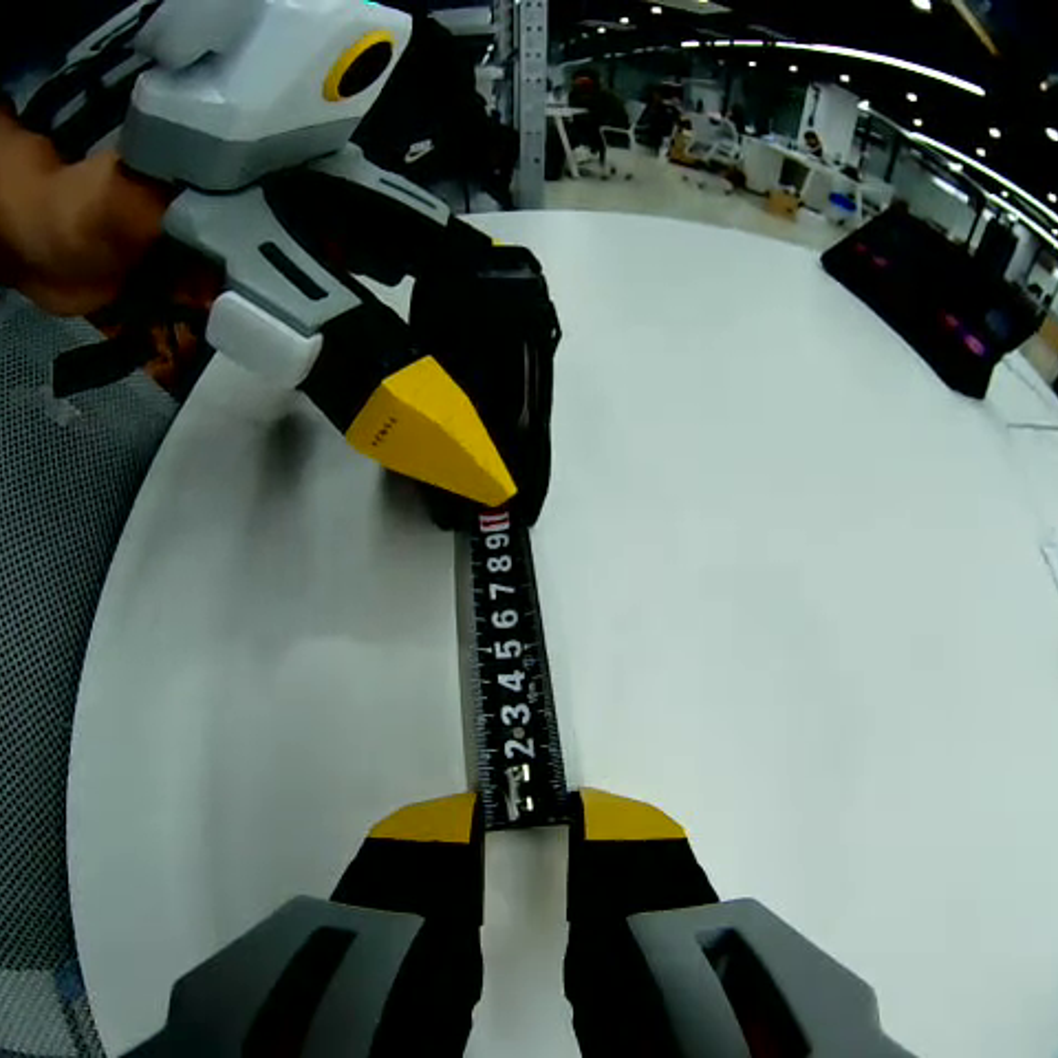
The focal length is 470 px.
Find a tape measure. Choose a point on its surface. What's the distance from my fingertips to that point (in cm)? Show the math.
Where the fingertips would meet: pixel (541, 774), depth: about 12.5 cm
Tape measure: pixel (519, 772), depth: about 11.1 cm
Ahead = object depth - fingertip depth = 11.1 - 12.5 = -1.4 cm
Right of the fingertips: about -0.6 cm
Down from the fingertips: about -0.8 cm
Total distance = sqrt(ahead^2 + right^2 + down^2) = sqrt((-1.4)^2 + (-0.6)^2 + (-0.8)^2) = 1.7 cm
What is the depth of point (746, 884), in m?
0.108
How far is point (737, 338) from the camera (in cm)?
23.9
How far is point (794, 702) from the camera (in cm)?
13.8
